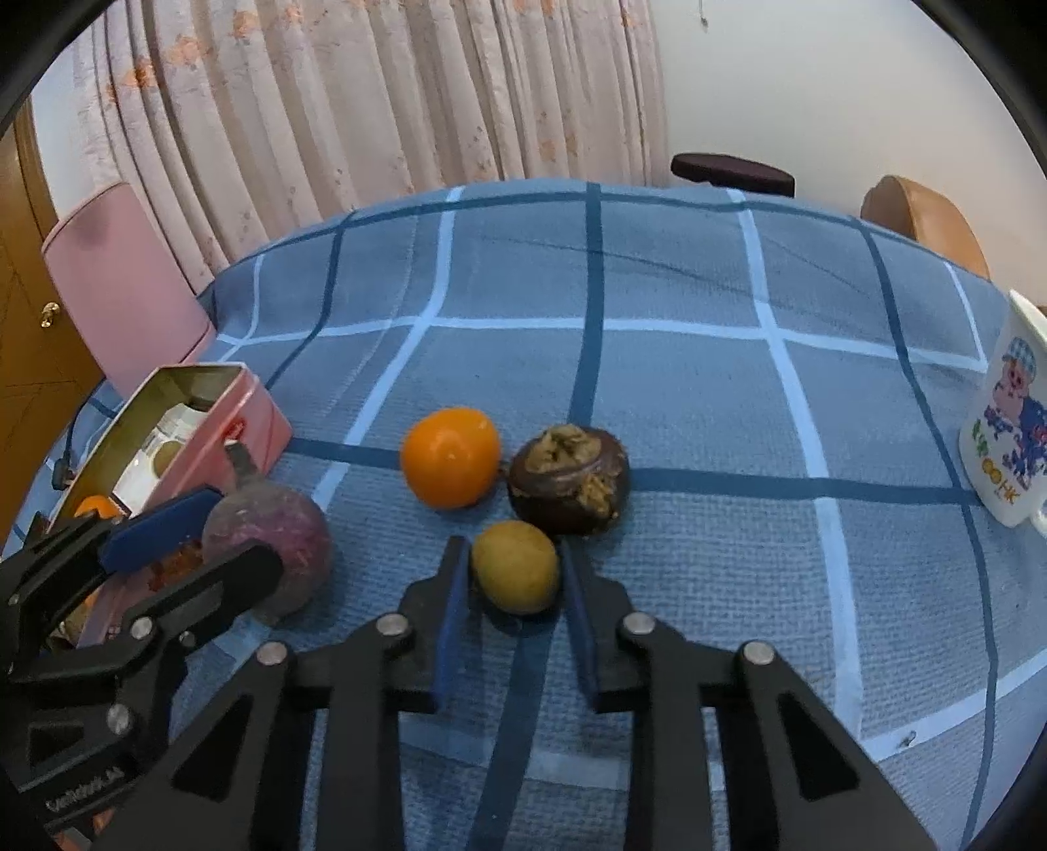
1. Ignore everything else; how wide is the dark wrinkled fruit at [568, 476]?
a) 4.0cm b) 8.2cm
a)
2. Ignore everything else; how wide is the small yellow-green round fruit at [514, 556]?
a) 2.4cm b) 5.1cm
a)
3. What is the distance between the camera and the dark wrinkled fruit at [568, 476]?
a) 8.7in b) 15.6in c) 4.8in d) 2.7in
c)
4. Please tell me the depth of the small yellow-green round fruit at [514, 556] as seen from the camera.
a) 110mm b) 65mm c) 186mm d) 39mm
a)
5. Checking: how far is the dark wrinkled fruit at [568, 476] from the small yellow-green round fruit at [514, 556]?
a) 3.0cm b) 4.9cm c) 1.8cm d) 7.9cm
a)
